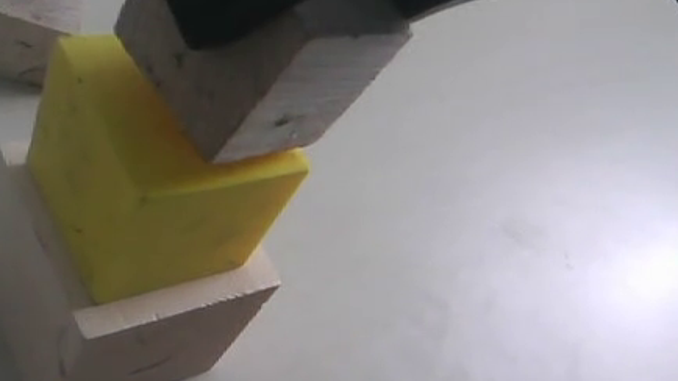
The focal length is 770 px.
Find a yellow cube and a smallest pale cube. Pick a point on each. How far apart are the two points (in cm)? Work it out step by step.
Yellow cube: pixel (153, 217), depth ≈ 22.1 cm
Smallest pale cube: pixel (38, 3), depth ≈ 36.4 cm
Offset in the image plane ≈ 14.1 cm
Depth offset = 36.4 − 22.1 = 14.3 cm
Distance = √(offset in the image plane² + depth offset²) = √(14.1² + 14.3²) = 20.1 cm
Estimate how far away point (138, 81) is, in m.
0.228
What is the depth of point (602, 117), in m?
0.639
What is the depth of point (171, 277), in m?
0.262
